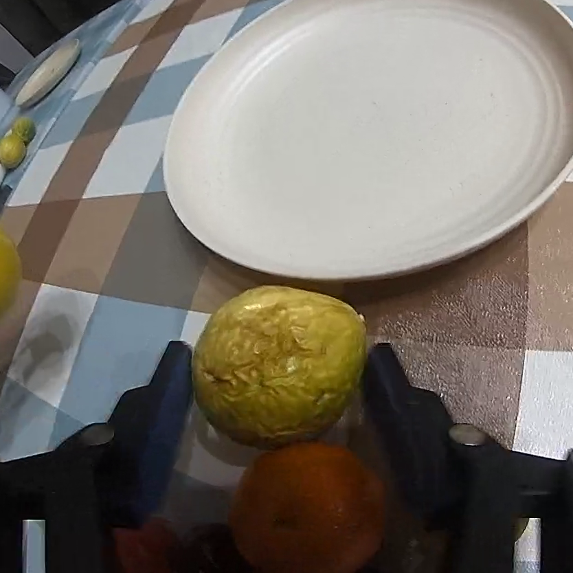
### Measure the width of the wrinkled yellow fruit located at (279, 360) from the image. In centimetres, please.
4.5 cm.

### How much is the distance from the wrinkled yellow fruit located at (279, 360) to the cream plate located at (389, 118), in centimetres?
12.5 cm.

### For this photo, is the cream plate located at (389, 118) or the wrinkled yellow fruit located at (279, 360) closer to the camera?
The wrinkled yellow fruit.

